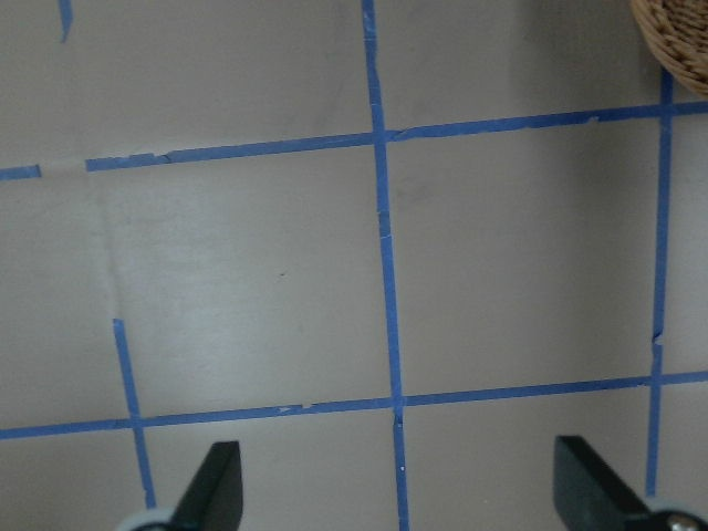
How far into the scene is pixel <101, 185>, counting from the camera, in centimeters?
43.7 cm.

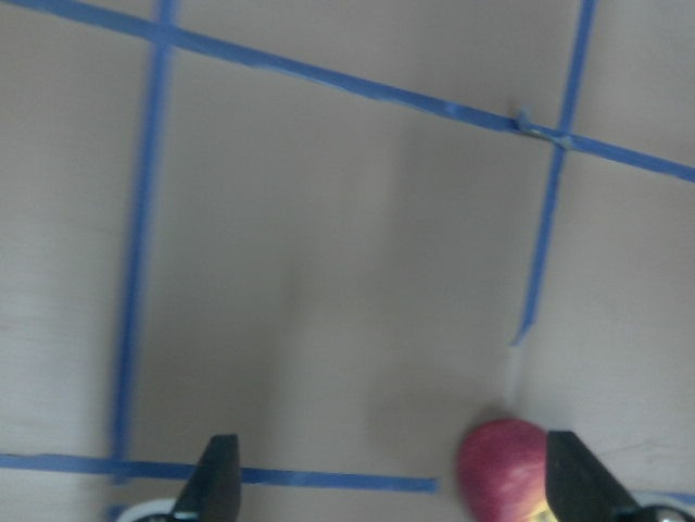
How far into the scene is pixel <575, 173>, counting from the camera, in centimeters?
33.6 cm.

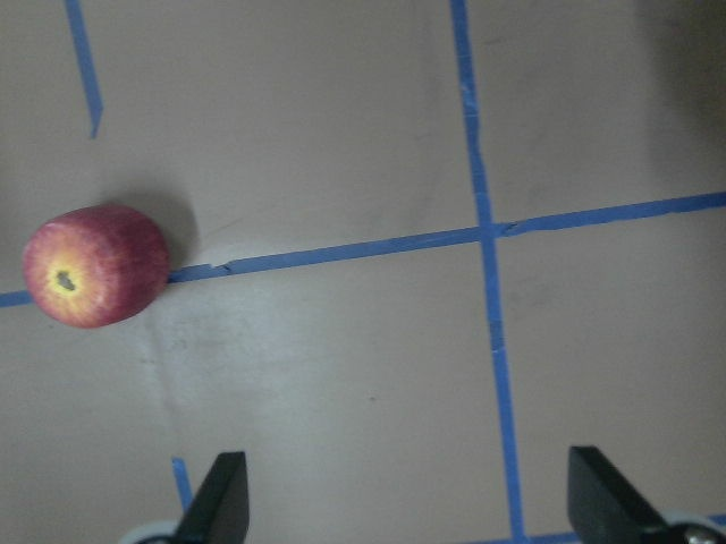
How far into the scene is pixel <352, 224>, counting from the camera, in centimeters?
35.5 cm.

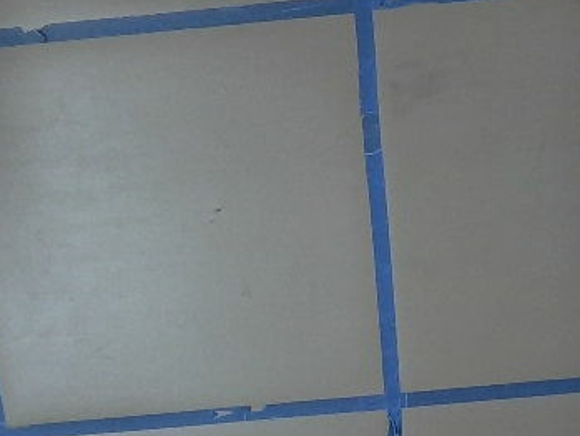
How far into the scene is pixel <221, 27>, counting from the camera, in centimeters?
43.0 cm.

